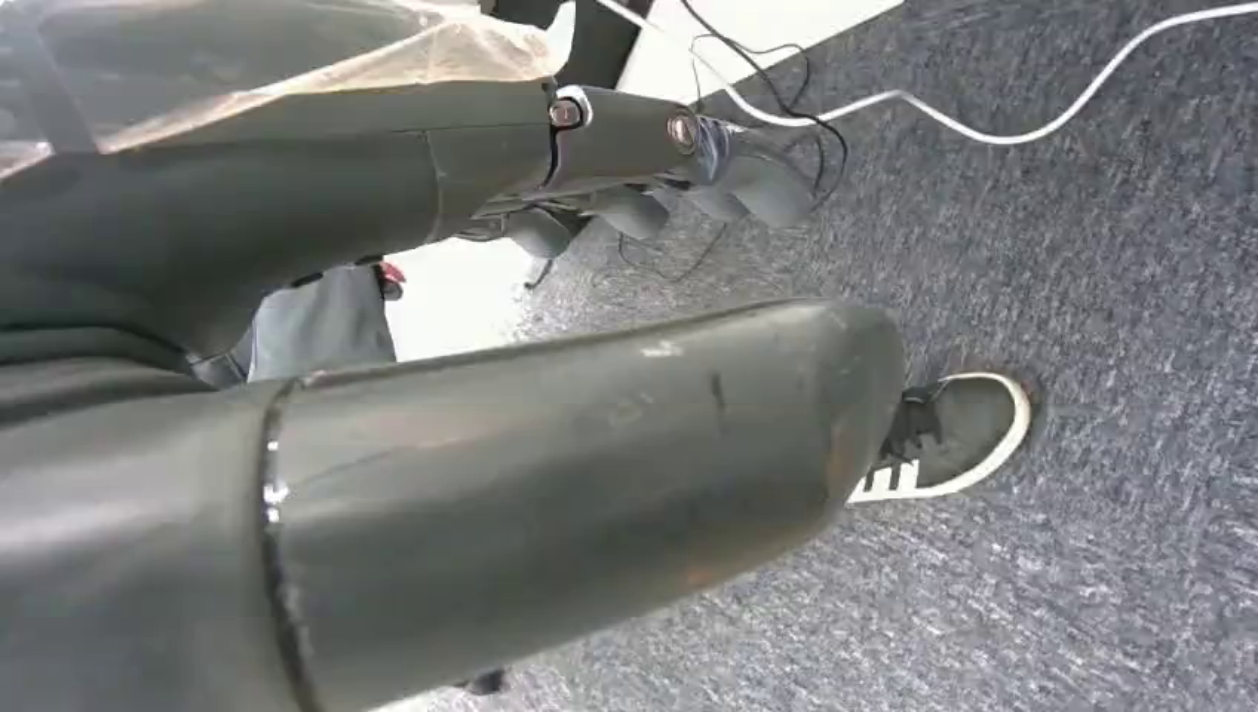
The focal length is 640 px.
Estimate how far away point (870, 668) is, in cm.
57.1
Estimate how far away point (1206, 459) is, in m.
0.438
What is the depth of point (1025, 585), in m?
0.498
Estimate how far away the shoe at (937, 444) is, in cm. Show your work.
Real size ≈ 9.4 cm
Endpoints: (927, 386), (946, 492)
Size in the image = sqrt((946 - 927)^2 + (492 - 386)^2) = 108 px
Depth = focal length * real size / size in the image = 640 * 9.4 / 108 = 55.7 cm
